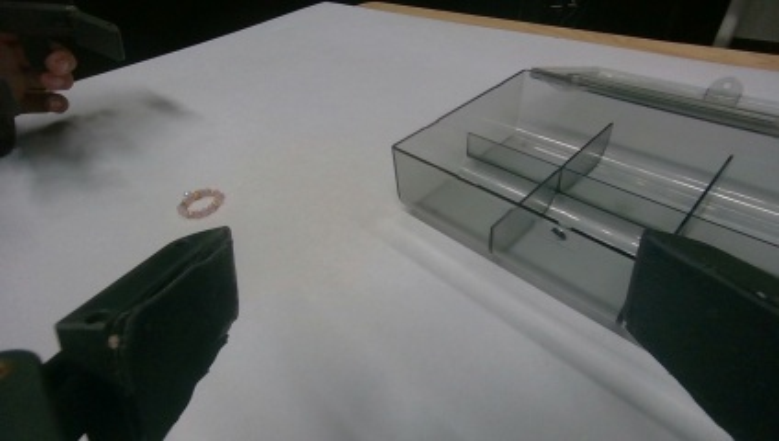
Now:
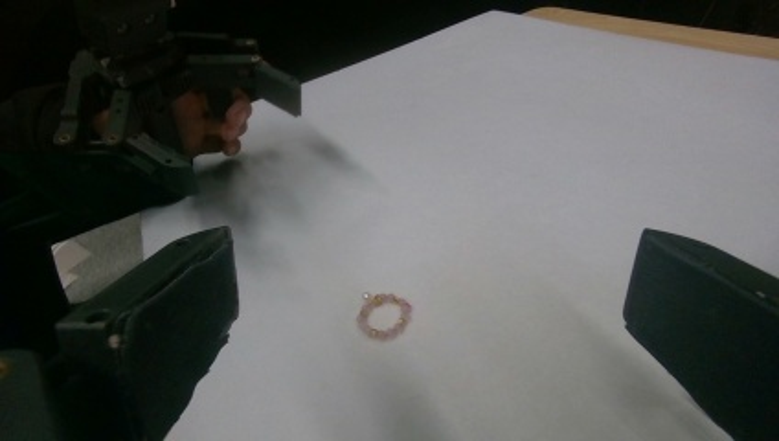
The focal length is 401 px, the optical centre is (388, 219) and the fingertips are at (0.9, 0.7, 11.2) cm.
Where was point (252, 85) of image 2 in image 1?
[70, 34]
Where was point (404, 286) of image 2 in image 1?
[221, 183]
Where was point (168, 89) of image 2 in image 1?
out of view
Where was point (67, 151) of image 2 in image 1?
out of view
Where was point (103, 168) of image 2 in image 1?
out of view
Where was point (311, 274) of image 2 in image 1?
[140, 186]
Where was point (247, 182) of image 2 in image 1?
[80, 134]
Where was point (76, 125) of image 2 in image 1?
out of view
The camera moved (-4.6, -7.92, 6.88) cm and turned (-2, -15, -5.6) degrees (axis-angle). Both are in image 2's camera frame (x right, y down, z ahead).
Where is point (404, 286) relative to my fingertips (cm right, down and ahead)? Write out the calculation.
Same point in image 1: (221, 183)
Lens distortion: small
With the camera's turn undone = (221, 183) rotated by (2, 15, 5.6) degrees = (338, 162)
Disparity in y = 162 − 286 = -124 px
Pixels from centre = 162 − 219 = -57 px
Depth = (focal length × move down − pixels from centre × move ahead) / disparity = (401 × (-7.92) − (-57) × 6.88) / (-124) = (-3175.92 − (-392.16)) / (-124) = -2783.76 / (-124) = 22.4 cm
Right of the camera = (x − centre x) × depth / focal length = (404 − 388) × 22.4 / 401 = 0.9 cm
Down from the camera = (y − centre y) × depth / focal length = (286 − 219) × 22.4 / 401 = 3.7 cm
From the fingertips = (right, down, depth) − fingertips = (0.9, 3.7, 22.4) − (0.9, 0.7, 11.2) = (0.0, 3.0, 11.2) cm
Between the fingers? no
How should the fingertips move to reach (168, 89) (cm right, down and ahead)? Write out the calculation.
Same point in image 1: out of view, so can't triangulate
Depth ≈ 25.7 cm
Right of the camera ≈ -14.3 cm
Down from the camera ≈ -8.5 cm
From the fingertips = (right, down, depth) − fingertips = (-14.3, -8.5, 25.7) − (0.9, 0.7, 11.2) = (-15.2, -9.2, 14.5) cm
Between the fingers? no
